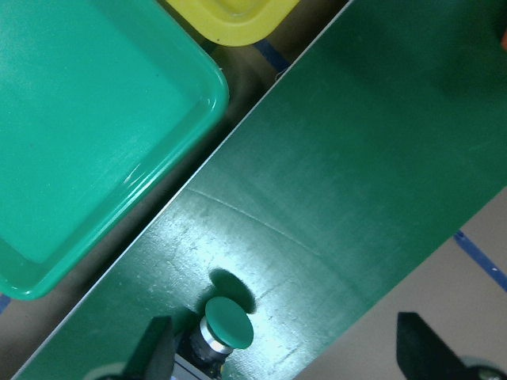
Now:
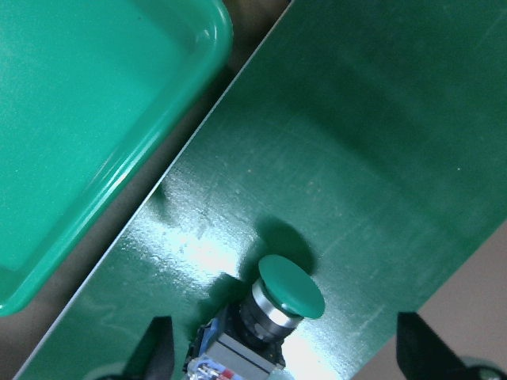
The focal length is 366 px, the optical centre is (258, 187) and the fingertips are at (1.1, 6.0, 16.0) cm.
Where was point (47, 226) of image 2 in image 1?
[69, 230]
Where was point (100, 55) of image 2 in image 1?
[123, 100]
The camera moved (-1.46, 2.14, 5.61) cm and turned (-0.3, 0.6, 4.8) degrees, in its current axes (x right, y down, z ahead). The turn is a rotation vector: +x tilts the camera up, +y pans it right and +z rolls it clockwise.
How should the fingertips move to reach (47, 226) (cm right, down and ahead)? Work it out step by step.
Match in image 1: (69, 230)
Lens distortion: small
Corrected for the turn = (69, 230) rotated by (0.3, -0.6, -4.8) degrees = (68, 244)
Shift in x = 68 − 47 = 21 px
Pixels from centre = 68 − 258 = -190 px
Depth = (focal length × move right − pixels from centre × move ahead) ÷ shift = (366 × (-1.46) − (-190) × 5.61) ÷ 21 = (-534.36 − (-1065.9)) ÷ 21 = 531.54 ÷ 21 = 25.3 cm
Right of the camera = (x − centre x) × depth ÷ focal length = (47 − 258) × 25.3 ÷ 366 = -14.6 cm
Down from the camera = (y − centre y) × depth ÷ focal length = (226 − 187) × 25.3 ÷ 366 = 2.7 cm
From the fingertips = (right, down, depth) − fingertips = (-14.6, 2.7, 25.3) − (1.1, 6.0, 16.0) = (-15.7, -3.3, 9.3) cm
If I closed now, would that point be between the fingertips? no
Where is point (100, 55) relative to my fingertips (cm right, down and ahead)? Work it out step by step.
Match in image 1: (123, 100)
Lens distortion: small
Corrected for the turn = (123, 100) rotated by (0.3, -0.6, -4.8) degrees = (112, 109)
Shift in y = 109 − 55 = 54 px
Pixels from centre = 109 − 187 = -78 px
Depth = (focal length × move down − pixels from centre × move ahead) ÷ shift = (366 × 2.14 − (-78) × 5.61) ÷ 54 = (783.24 − (-437.58)) ÷ 54 = 1220.82 ÷ 54 = 22.6 cm
Right of the camera = (x − centre x) × depth ÷ focal length = (100 − 258) × 22.6 ÷ 366 = -9.8 cm
Down from the camera = (y − centre y) × depth ÷ focal length = (55 − 187) × 22.6 ÷ 366 = -8.2 cm
From the fingertips = (right, down, depth) − fingertips = (-9.8, -8.2, 22.6) − (1.1, 6.0, 16.0) = (-10.9, -14.2, 6.6) cm
If I closed now, would that point be between the fingertips? no
